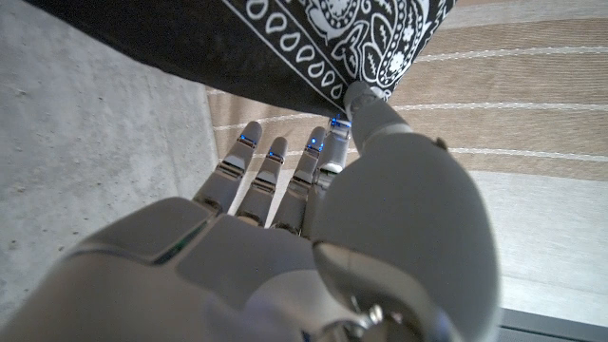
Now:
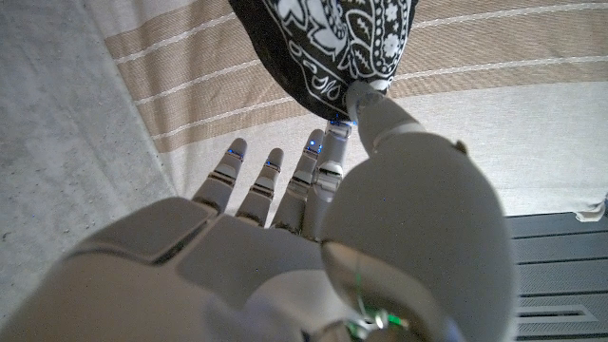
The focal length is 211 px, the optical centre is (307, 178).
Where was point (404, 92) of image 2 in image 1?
[479, 166]
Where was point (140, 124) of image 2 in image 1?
[212, 147]
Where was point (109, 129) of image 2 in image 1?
[189, 149]
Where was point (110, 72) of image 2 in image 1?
[200, 100]
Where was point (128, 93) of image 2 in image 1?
[209, 118]
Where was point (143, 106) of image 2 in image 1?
[220, 132]
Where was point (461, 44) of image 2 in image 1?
[555, 130]
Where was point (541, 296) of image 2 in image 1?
out of view
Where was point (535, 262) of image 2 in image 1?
out of view
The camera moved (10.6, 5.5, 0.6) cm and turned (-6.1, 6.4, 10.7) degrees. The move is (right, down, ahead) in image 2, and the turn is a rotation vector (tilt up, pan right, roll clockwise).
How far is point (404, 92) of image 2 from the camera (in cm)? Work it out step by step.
Match in image 1: (479, 166)
Lens distortion: small, but non-square pixels can throw off triangulation
Depth ≈ 60.6 cm
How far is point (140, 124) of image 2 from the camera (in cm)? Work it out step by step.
Match in image 1: (212, 147)
Lens distortion: small
With the camera's turn undone = (212, 147) rotated by (6.1, -6.4, -10.7) degrees = (173, 143)
Parallax in x = 173 - 140 = 33 px
Pixels from centre = 173 - 307 = -134 px
Depth = (focal length · move right - pixels from centre · move ahead) / parallax = (211 · 10.6 - (-134) · 0.6) / 33 = (2236.6 - (-80.4)) / 33 = 2317 / 33 = 70.2 cm
